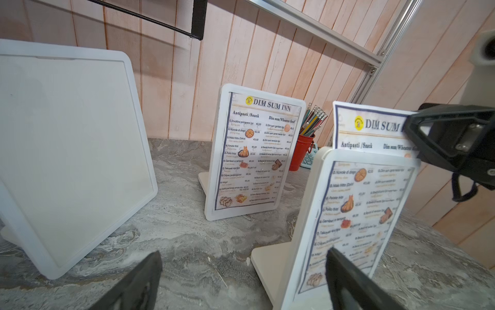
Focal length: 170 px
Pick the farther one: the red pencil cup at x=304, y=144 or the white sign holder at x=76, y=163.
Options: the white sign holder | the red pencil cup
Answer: the red pencil cup
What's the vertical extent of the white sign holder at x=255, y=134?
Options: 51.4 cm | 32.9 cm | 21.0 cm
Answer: 21.0 cm
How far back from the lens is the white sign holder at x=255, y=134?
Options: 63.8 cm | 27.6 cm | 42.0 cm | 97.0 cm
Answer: 27.6 cm
